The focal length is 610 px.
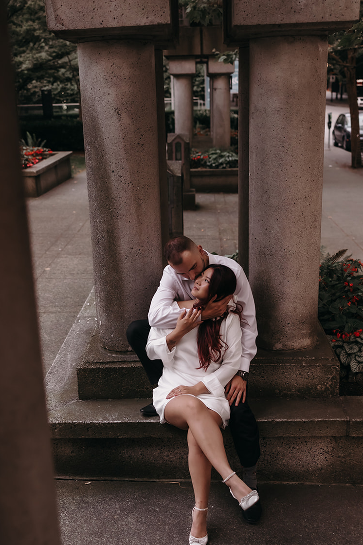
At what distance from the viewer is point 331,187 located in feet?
47.4

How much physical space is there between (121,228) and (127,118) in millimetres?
733

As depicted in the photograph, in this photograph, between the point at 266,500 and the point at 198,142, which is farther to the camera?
the point at 198,142

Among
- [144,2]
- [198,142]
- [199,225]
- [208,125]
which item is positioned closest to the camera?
[144,2]

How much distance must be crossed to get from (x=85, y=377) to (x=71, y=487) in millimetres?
737

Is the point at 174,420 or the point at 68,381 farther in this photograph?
the point at 68,381

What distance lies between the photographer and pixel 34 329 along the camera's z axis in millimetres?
1431

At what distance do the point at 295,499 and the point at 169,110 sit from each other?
83.5 ft

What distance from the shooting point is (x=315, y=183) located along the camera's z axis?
4.07m

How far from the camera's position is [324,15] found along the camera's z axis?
11.9ft

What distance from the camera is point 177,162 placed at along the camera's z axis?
9.52 metres

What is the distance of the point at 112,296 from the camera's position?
436 cm

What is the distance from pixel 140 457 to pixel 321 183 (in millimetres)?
2218

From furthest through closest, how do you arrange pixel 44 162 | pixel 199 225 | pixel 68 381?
1. pixel 44 162
2. pixel 199 225
3. pixel 68 381

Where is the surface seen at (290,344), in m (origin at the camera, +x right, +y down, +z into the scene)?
(0.78, 0.51, 4.33)

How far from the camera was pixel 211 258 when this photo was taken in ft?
13.3

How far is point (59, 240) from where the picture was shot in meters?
9.91

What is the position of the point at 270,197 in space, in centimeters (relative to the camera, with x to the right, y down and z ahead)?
(60, -50, 408)

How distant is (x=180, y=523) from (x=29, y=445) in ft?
8.49

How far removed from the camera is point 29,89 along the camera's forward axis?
24.4m

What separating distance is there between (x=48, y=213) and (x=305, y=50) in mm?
8691

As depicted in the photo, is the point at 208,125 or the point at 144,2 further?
the point at 208,125

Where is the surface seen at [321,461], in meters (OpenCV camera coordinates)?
(0.94, 1.27, 4.04)
